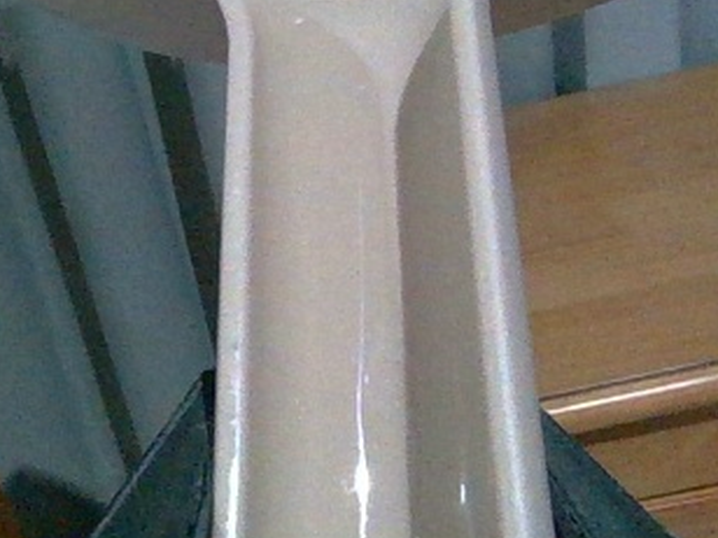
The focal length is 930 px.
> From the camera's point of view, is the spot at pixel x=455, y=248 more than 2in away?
yes
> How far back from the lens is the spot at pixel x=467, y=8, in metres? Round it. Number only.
0.09
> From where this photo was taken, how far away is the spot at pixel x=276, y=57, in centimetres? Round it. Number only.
10
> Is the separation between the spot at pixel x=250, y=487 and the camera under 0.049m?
no
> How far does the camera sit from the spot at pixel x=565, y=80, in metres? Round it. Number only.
0.87
